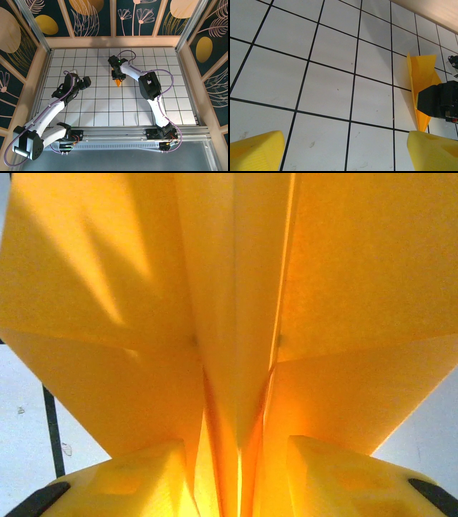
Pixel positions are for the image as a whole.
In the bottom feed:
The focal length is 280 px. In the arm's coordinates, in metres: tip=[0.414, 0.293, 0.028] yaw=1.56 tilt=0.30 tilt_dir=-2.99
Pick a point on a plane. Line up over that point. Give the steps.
Plane: at (236, 316)
Spot straight below the gripper: (235, 452)
Gap right in the image: about 0.002 m
Gap up in the image: about 0.045 m
Image right, in the arm's axes = (cos(yaw), sin(yaw)) = (cos(1.56), sin(1.56)) = (0.011, 1.000)
Image up, in the arm's axes = (-sin(yaw), cos(yaw)) = (-1.000, 0.011)
Move = gap right * image right + gap up * image up = 0.002 * (0.011, 1.000) + 0.045 * (-1.000, 0.011) = (-0.045, 0.002) m
Target = tip + move = (0.414, 0.293) + (-0.045, 0.002) = (0.369, 0.295) m
Length of the move = sqrt((-0.045)^2 + 0.002^2) = 0.045 m
Already lined up (within 0.02 m)? 0.045 >= 0.02, so no
